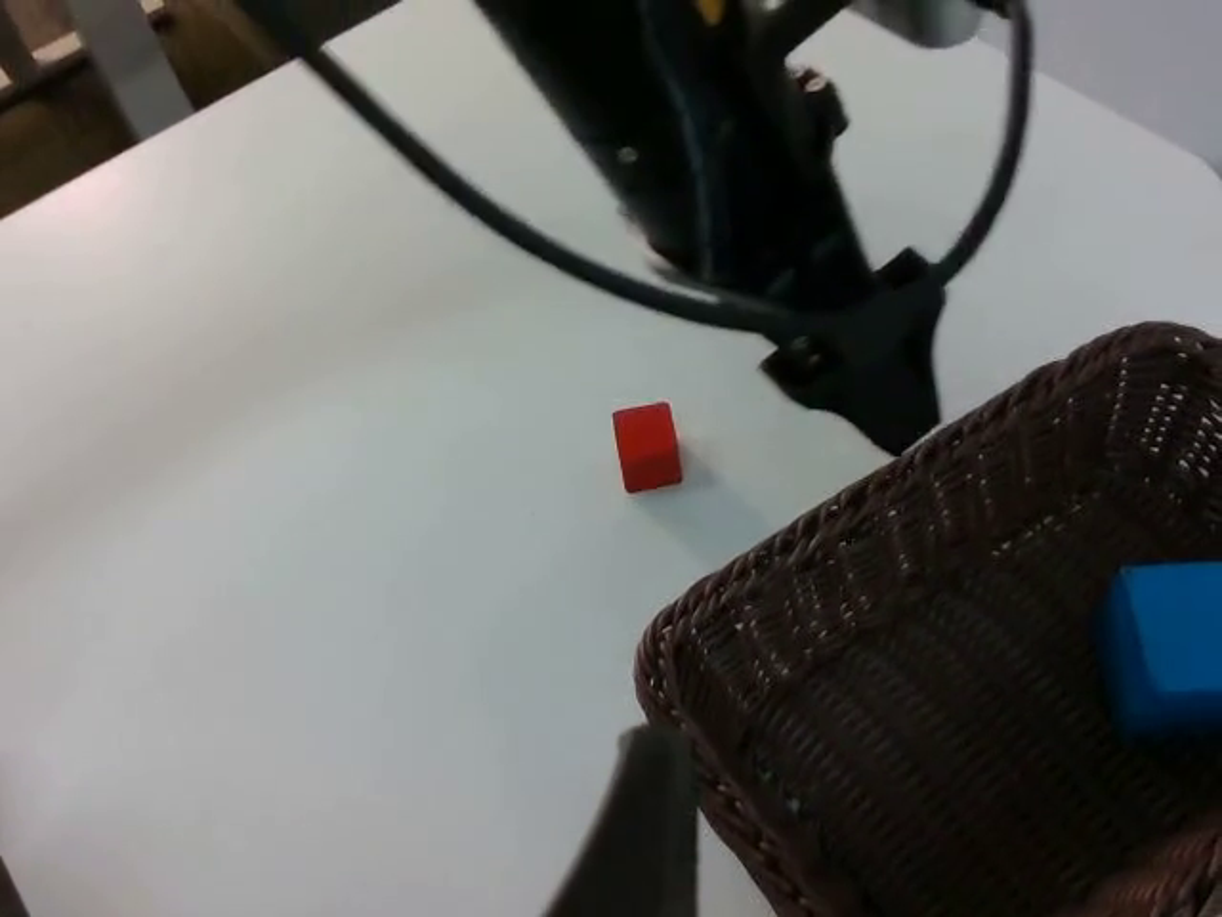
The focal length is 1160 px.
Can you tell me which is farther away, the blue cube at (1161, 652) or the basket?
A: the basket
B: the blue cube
A
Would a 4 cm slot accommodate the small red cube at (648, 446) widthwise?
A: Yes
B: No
A
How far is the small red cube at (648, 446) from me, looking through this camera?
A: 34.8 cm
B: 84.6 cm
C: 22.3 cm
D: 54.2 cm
D
